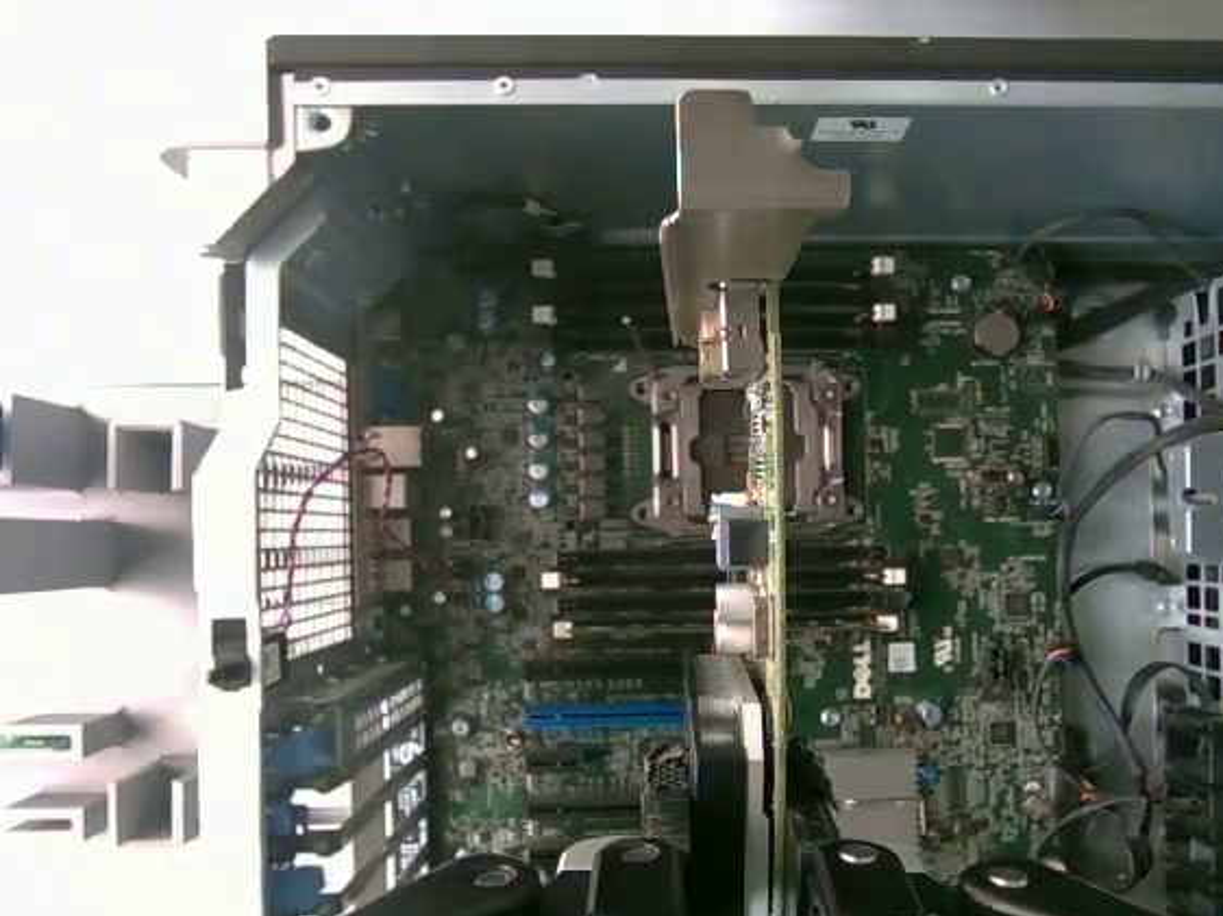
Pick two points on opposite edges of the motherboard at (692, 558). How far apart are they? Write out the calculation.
True size ≈ 29.0 cm
Edges: (401, 556), (1052, 561)
Apparent size = √((1052 − 401)² + (561 − 556)²) = 651 px
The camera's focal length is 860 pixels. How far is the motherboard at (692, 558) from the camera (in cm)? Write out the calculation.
Depth = focal length × true size / apparent size = 860 × 29.0 / 651 = 38.3 cm
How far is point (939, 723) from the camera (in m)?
0.39
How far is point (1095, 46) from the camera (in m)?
0.24
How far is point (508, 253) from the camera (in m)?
0.38
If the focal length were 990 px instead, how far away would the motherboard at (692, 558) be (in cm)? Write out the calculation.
Depth = focal length × true size / apparent size = 990 × 29.0 / 651 = 44.1 cm
